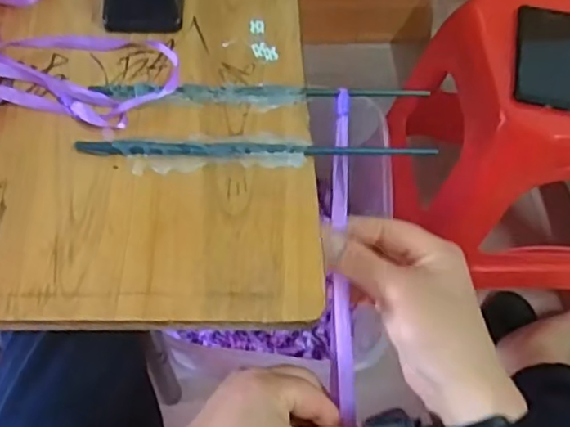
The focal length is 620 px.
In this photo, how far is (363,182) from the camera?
97.3 centimetres

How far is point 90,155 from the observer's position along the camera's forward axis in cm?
39.5

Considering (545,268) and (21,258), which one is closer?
(21,258)

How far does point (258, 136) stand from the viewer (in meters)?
0.417

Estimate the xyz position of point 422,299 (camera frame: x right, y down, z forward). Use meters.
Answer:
(0.079, 0.050, 0.381)

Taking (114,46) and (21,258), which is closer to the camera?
(21,258)

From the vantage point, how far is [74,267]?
362 millimetres

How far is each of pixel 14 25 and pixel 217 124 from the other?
18.7cm

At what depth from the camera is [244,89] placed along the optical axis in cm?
43.1

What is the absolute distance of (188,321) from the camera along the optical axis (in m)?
0.357

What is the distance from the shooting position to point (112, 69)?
0.431m

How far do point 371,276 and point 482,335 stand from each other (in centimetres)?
7.0

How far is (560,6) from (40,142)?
0.682 meters

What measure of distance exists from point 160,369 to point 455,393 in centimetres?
50.8

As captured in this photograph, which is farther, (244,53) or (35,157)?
(244,53)

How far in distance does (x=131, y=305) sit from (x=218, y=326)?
0.053 meters

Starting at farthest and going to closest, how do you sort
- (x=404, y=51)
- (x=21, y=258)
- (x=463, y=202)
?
(x=404, y=51) → (x=463, y=202) → (x=21, y=258)

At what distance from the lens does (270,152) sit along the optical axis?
0.408 m

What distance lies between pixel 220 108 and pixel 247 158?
45 millimetres

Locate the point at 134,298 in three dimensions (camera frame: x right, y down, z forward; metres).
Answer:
(-0.089, 0.050, 0.358)

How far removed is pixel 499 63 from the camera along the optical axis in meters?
0.794

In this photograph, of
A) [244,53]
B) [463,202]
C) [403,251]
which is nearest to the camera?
[403,251]

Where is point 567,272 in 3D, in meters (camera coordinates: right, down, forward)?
(0.434, 0.089, 1.043)
